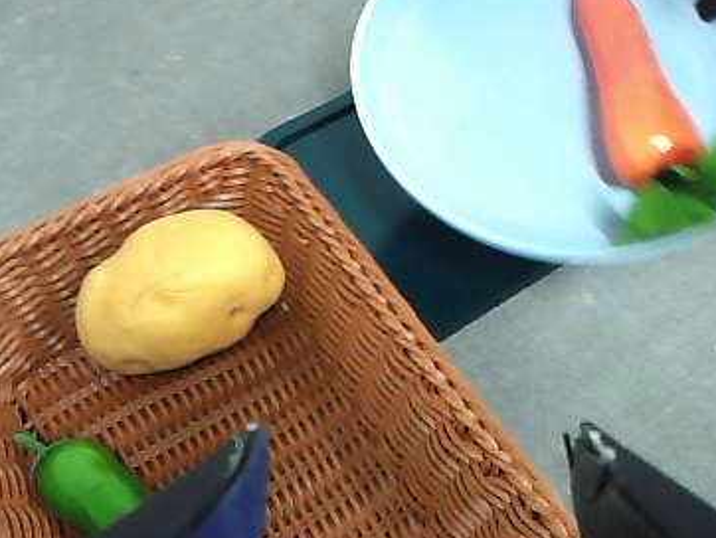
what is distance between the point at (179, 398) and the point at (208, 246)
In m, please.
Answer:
It's about 0.08 metres.
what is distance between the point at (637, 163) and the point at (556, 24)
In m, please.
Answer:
It's about 0.12 metres.
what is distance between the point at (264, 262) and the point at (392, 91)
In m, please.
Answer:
It's about 0.14 metres.
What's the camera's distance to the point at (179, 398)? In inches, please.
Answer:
Depth: 17 inches.
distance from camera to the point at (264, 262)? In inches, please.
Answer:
Depth: 16 inches.
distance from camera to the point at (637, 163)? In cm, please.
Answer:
Depth: 45 centimetres.
